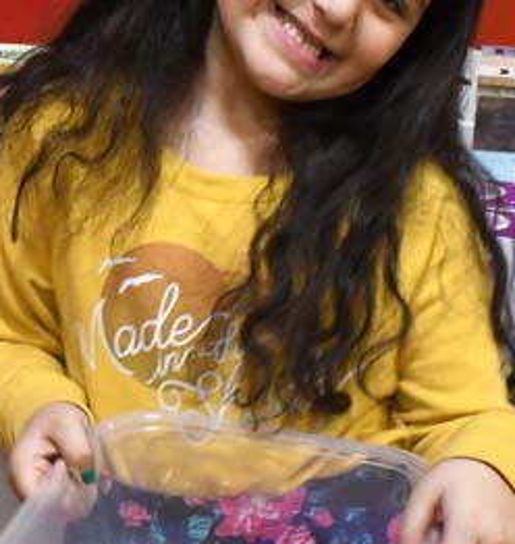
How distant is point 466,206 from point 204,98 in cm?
19

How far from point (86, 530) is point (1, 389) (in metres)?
0.12

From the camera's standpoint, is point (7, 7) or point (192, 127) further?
point (7, 7)

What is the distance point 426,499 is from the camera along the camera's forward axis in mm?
914

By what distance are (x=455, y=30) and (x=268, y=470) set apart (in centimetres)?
32

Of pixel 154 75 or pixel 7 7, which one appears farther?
pixel 7 7

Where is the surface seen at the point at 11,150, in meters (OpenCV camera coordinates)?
(-0.17, -0.08, 1.10)

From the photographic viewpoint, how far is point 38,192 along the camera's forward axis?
1.07m

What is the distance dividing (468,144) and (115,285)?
316 millimetres

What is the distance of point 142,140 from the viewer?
1055 mm

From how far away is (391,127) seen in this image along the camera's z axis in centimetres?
105

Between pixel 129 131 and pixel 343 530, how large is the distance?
1.00ft

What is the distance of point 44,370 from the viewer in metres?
1.08

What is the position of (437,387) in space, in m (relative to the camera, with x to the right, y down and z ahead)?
(0.12, 0.08, 1.00)

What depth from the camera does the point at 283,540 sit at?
0.99m

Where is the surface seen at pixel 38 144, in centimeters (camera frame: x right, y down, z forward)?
(-15, -9, 109)

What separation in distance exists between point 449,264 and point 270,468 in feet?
0.59

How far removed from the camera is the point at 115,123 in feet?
3.50

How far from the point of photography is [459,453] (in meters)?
0.95

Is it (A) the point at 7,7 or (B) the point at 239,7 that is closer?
(B) the point at 239,7

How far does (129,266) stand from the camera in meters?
1.03
